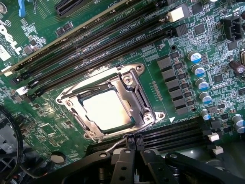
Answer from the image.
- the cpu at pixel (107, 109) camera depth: 6.0 in
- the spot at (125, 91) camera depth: 5.5 in
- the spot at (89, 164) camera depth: 3.4 in
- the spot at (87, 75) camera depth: 5.6 in
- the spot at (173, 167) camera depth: 3.6 in
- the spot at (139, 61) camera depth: 5.2 in
